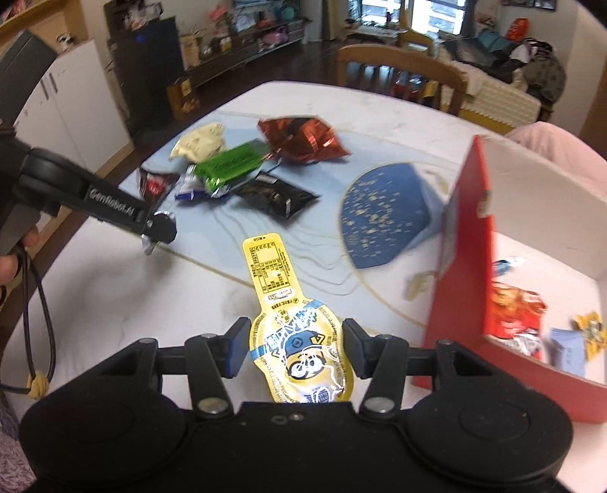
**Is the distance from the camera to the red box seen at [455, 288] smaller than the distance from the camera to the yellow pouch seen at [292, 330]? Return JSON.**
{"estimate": false}

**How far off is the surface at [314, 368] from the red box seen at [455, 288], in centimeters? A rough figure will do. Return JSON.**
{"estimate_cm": 12}

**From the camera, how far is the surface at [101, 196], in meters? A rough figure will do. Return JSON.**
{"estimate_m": 0.12}

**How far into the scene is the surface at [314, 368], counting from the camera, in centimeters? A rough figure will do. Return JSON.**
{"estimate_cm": 13}

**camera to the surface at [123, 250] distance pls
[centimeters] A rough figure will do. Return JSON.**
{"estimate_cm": 28}

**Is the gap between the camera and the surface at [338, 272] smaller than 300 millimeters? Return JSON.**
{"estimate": true}

